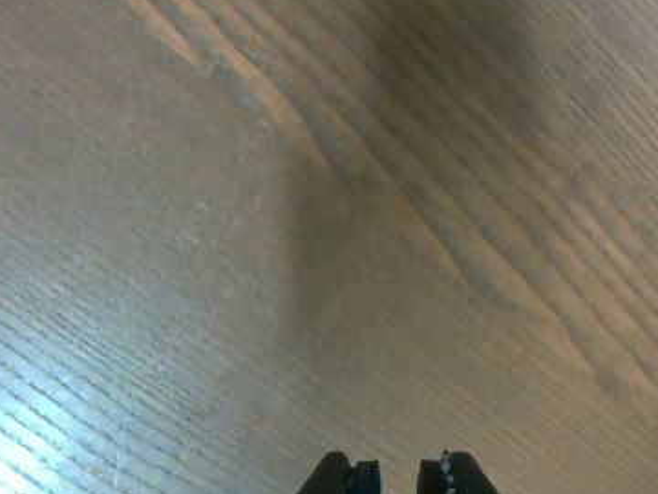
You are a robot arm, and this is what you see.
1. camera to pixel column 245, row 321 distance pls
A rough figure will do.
About 24cm.
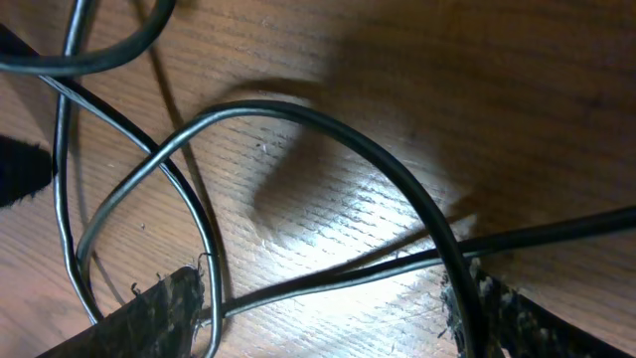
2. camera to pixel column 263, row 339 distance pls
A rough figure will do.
About 14cm.
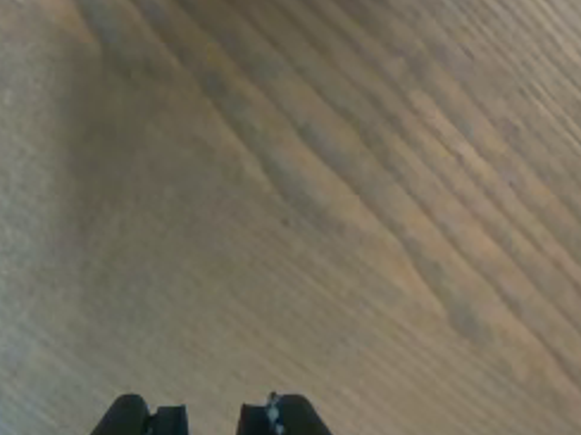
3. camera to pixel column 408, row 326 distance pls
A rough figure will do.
About 30cm.
